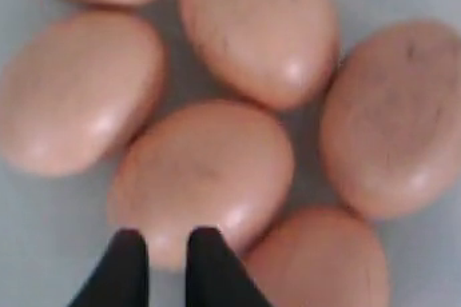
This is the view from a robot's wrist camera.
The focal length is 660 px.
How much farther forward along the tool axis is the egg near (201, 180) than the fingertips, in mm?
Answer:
55 mm in the pointing direction.
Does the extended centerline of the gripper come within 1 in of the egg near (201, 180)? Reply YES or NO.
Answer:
YES
